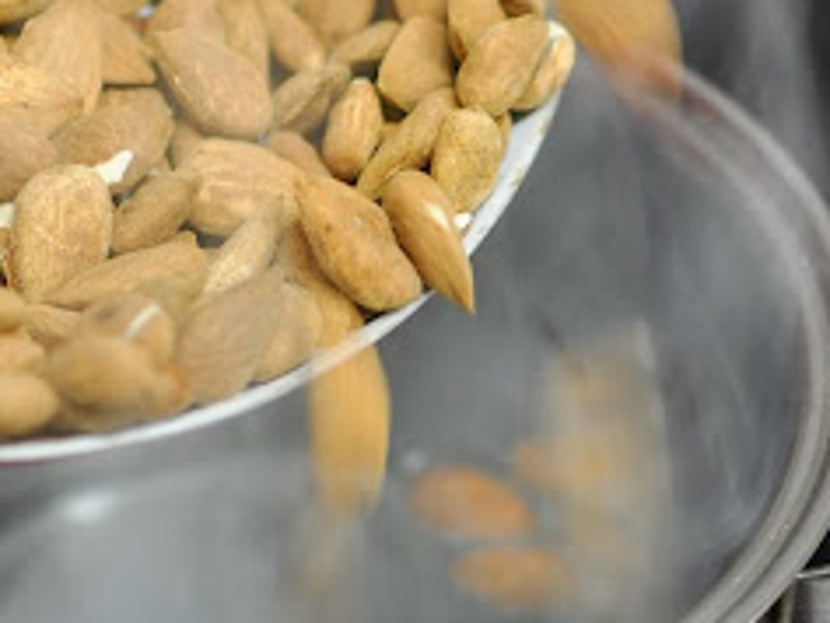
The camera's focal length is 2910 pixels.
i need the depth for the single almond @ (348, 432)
The camera is separated from the single almond @ (348, 432) by 489 mm.
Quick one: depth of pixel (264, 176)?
Pixel (264, 176) is at a depth of 465 mm.
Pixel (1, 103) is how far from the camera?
The camera sees pixel (1, 103) at a depth of 466 mm.
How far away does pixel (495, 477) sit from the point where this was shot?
From the lens, pixel (495, 477) is about 556 mm away.
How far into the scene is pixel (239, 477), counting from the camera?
The depth at pixel (239, 477) is 578 mm.
